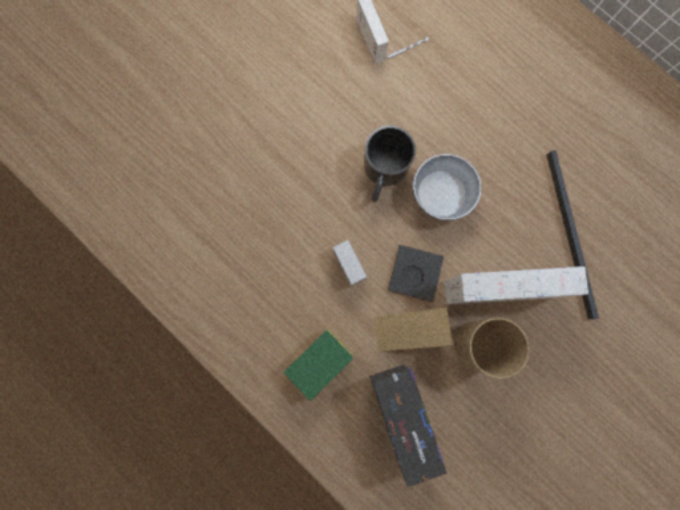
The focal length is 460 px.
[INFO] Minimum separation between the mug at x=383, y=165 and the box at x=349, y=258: 0.069 meters
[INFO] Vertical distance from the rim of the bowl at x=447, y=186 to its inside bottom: 0.038 meters
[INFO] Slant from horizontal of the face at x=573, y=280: 0°
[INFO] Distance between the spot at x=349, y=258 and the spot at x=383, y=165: 0.165 meters
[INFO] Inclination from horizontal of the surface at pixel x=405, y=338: 36°
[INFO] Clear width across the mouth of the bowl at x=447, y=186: 0.097 meters
